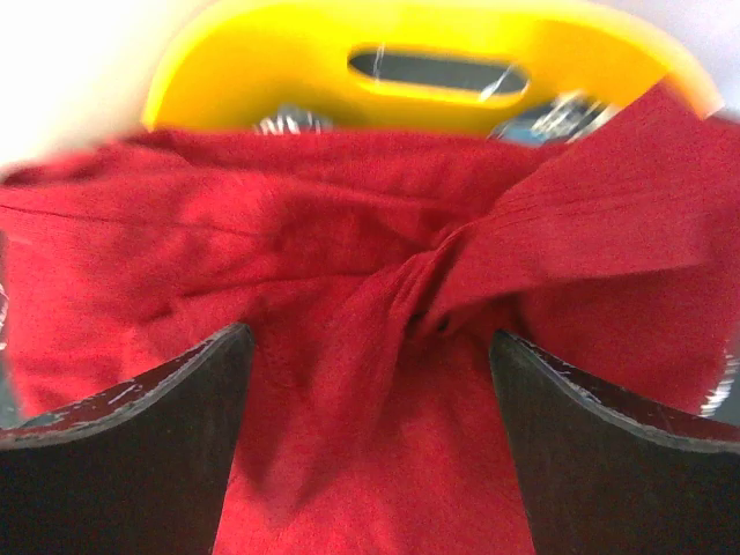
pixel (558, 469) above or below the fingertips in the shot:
below
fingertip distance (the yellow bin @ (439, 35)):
12.2 cm
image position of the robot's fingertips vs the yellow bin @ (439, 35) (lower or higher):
lower
